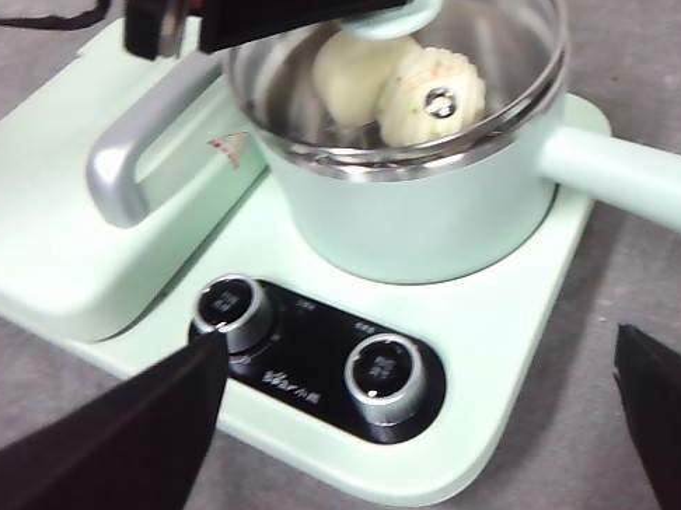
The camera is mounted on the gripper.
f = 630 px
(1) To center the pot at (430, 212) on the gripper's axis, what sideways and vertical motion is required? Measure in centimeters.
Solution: right 0.5, down 3.4
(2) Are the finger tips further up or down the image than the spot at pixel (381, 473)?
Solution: Up.
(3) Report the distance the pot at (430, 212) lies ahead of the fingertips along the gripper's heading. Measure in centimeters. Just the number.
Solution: 15.2
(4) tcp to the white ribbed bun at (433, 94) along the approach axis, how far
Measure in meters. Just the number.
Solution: 0.196
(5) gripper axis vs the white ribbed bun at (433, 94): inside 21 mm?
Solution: Yep.
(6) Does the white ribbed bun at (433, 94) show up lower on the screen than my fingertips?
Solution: Nope.
